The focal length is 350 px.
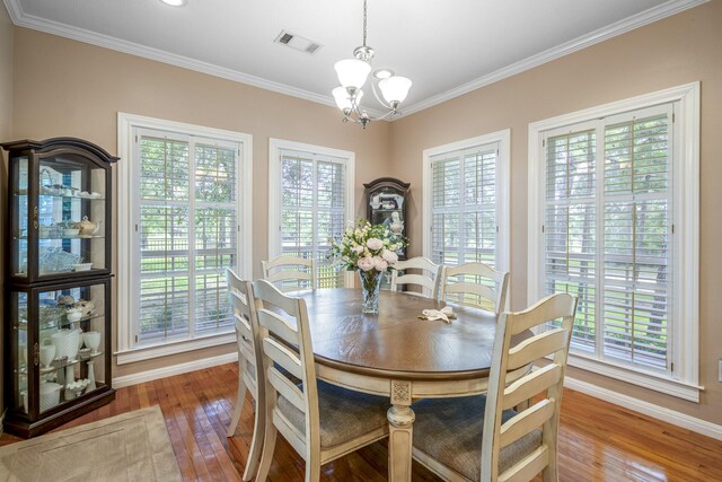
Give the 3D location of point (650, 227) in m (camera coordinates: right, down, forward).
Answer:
(2.01, -0.09, 2.46)

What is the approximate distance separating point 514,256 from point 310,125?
2.50 metres

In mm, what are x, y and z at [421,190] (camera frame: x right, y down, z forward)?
(712, -599, 4168)

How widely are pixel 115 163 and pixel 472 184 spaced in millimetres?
3191

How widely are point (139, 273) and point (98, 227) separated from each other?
1.64 ft

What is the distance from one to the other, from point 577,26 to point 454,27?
90 cm

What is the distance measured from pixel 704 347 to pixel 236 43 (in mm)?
3953

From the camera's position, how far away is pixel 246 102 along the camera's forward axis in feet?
11.4

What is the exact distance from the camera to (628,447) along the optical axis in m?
2.11

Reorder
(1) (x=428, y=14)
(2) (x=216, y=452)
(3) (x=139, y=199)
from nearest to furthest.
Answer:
(2) (x=216, y=452)
(1) (x=428, y=14)
(3) (x=139, y=199)

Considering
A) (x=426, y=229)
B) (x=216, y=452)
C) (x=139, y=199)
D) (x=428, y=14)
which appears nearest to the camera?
(x=216, y=452)

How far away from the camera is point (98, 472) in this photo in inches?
73.5

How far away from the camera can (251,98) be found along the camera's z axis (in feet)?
11.4

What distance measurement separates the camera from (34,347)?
2221 millimetres

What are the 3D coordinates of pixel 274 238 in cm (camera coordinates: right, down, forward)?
(-88, -2, 362)

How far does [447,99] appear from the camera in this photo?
3.85 m

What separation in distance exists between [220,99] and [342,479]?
3.20 meters

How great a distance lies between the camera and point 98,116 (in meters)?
2.74

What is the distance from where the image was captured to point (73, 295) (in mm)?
2520

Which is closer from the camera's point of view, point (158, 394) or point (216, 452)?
point (216, 452)

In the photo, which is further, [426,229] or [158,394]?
[426,229]

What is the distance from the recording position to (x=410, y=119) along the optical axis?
4320 mm

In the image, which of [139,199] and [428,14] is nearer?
[428,14]
